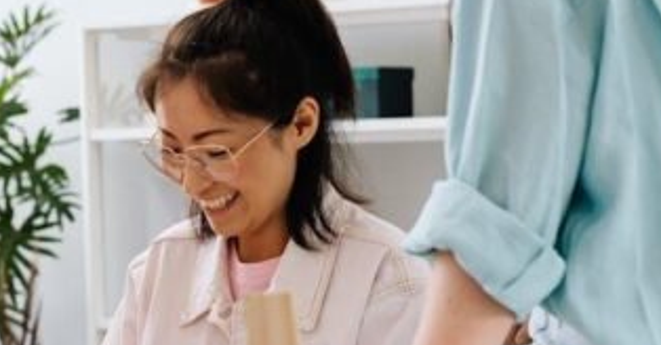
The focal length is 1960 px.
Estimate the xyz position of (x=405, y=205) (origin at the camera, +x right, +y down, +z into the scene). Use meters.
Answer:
(0.17, 0.07, 4.48)

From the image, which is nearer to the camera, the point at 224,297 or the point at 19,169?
the point at 224,297

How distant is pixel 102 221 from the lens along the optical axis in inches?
179

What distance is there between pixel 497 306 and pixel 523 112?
146 mm

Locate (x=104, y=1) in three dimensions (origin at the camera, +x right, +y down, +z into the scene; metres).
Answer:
(-0.57, -0.43, 4.94)

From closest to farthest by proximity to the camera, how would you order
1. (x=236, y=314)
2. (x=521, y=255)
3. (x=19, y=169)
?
(x=521, y=255) < (x=236, y=314) < (x=19, y=169)

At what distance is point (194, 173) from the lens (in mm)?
2263

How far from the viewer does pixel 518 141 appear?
1490 mm

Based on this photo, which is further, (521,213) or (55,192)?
(55,192)

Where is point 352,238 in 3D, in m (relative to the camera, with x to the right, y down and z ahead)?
(0.02, 0.08, 2.25)

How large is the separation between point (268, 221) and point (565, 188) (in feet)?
2.73

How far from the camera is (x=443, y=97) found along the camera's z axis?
173 inches

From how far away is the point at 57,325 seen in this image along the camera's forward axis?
5062 mm

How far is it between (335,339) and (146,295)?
10.8 inches

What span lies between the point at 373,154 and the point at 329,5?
499 millimetres

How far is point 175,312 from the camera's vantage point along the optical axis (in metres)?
2.30

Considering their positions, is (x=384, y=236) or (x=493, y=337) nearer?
(x=493, y=337)

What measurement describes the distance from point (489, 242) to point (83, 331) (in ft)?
12.0

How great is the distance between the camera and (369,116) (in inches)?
162

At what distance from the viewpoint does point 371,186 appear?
4.50m

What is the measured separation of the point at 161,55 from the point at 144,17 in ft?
7.54

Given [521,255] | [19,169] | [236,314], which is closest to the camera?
[521,255]

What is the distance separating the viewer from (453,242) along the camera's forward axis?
147 cm
